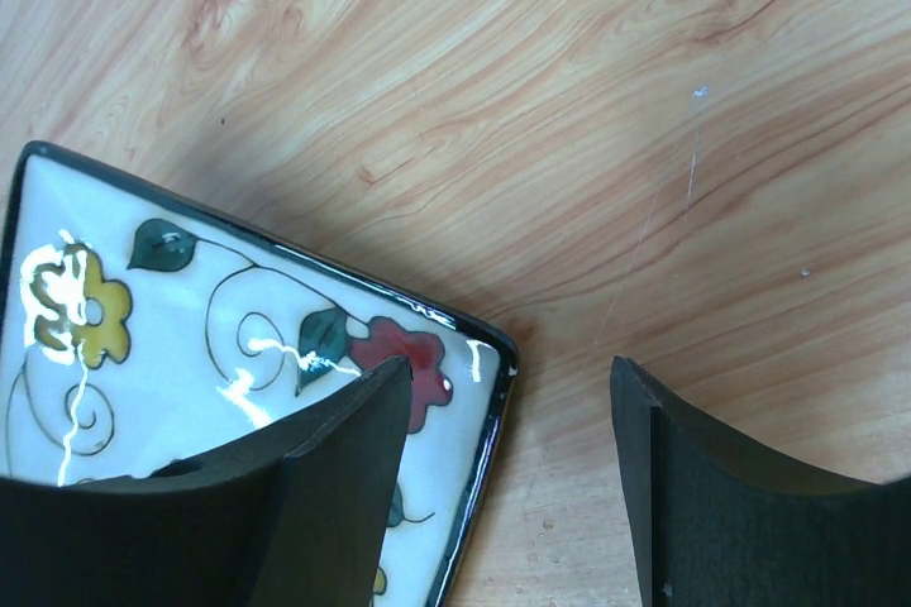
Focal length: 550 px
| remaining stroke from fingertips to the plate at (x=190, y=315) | 3cm |
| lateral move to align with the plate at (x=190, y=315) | left: 11cm |
